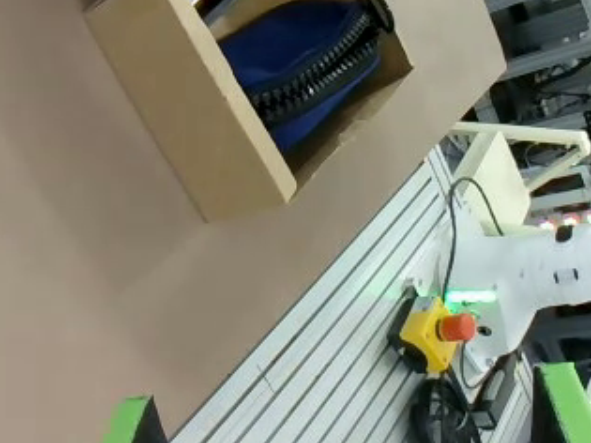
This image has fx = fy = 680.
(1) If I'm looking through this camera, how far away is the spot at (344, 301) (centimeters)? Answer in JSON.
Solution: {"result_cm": 84.4}
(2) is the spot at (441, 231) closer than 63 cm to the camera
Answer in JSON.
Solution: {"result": false}
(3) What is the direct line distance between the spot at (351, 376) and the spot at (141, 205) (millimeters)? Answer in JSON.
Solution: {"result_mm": 450}
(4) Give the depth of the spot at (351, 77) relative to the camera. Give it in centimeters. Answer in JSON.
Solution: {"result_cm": 51.8}
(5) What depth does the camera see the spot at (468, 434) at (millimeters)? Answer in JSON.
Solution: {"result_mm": 966}
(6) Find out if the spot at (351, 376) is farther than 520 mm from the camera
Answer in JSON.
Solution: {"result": true}
